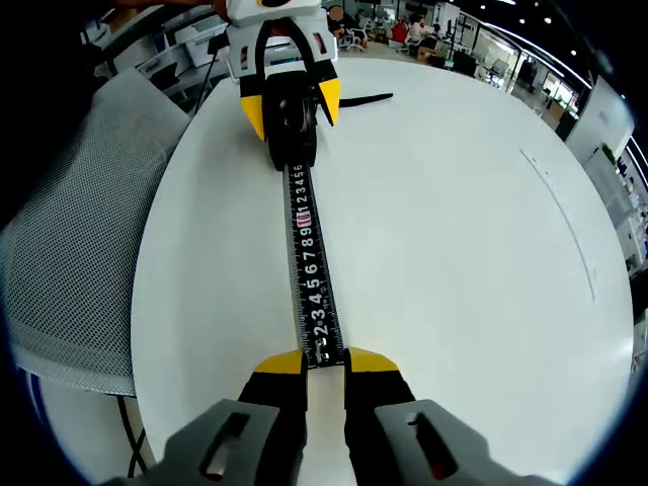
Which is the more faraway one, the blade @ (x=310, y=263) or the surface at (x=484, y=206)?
The surface at (x=484, y=206), it's more distant.
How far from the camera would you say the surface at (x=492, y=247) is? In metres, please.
Somewhere near 0.156 metres.
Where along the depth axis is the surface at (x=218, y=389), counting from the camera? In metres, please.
Approximately 0.113 metres.
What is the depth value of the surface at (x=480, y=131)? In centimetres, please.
About 24.8 centimetres from the camera.
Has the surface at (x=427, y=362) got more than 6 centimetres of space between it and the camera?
yes
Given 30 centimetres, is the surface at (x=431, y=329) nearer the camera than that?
yes
